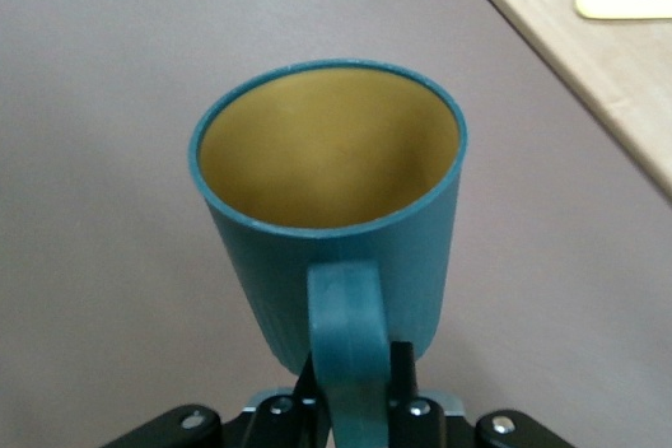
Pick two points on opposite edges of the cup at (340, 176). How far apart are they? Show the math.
Actual size ≈ 11.4 cm
Endpoints: (291, 65), (420, 355)
Size in the image = √((420 - 291)² + (355 - 65)²) = 317 px
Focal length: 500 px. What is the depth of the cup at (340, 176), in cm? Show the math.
Distance = focal length · actual size / size in the image = 500 · 11.4 / 317 = 18.0 cm
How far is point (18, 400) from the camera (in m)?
0.337
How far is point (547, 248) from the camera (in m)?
0.337
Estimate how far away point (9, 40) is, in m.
0.400
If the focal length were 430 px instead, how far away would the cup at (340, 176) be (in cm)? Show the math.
Distance = focal length · actual size / size in the image = 430 · 11.4 / 317 = 15.5 cm
